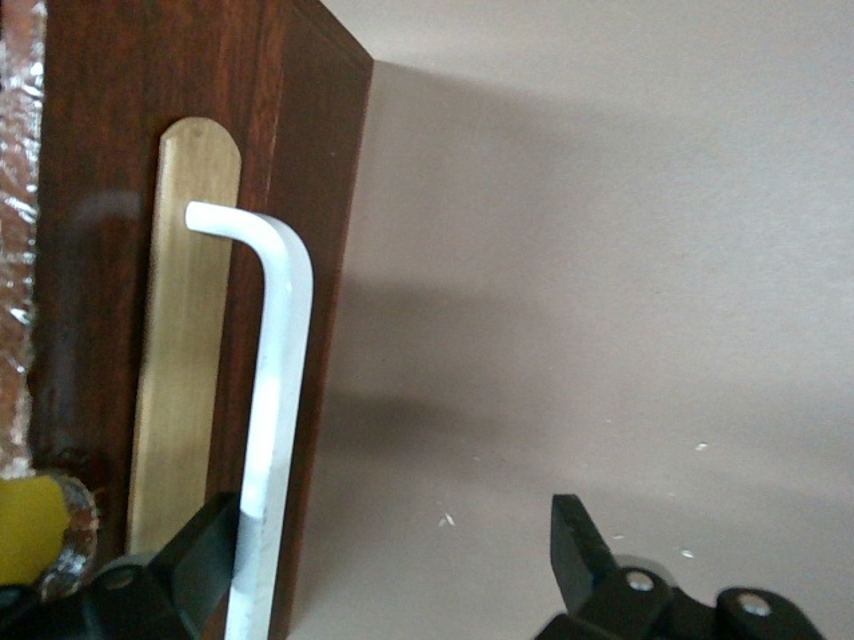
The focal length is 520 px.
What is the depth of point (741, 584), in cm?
24.1
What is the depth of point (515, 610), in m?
0.274
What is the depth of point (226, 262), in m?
0.158
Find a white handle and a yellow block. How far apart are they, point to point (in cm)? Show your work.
White handle: pixel (283, 254), depth: about 13.1 cm
Yellow block: pixel (34, 516), depth: about 11.3 cm
Offset in the image plane: about 7.8 cm
Depth offset = 13.1 - 11.3 = 1.8 cm
Distance = sqrt(offset in the image plane^2 + depth offset^2) = sqrt(7.8^2 + 1.8^2) = 8.0 cm
